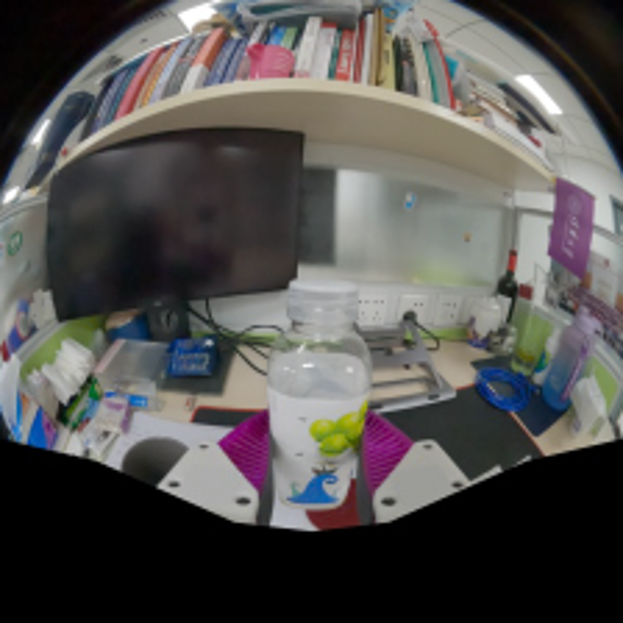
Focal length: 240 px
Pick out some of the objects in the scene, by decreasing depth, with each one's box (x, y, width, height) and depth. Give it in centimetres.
white power socket: [434, 295, 28, 30], 57.0 cm
white power socket: [398, 295, 39, 30], 56.2 cm
white power socket: [359, 295, 28, 30], 56.0 cm
dark wine bottle: [498, 250, 19, 73], 49.8 cm
blue packet: [167, 337, 53, 41], 42.3 cm
black computer monitor: [47, 128, 256, 192], 33.7 cm

